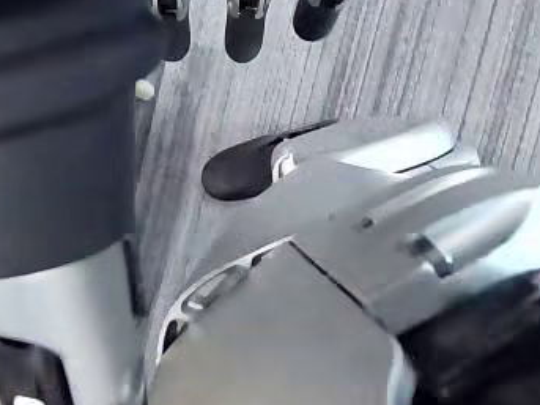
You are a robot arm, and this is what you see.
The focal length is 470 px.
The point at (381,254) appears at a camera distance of 114 millimeters.
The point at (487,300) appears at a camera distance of 102 millimeters.
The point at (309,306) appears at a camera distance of 111 millimeters.
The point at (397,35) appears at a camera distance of 585 millimeters.
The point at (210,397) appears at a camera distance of 101 millimeters.
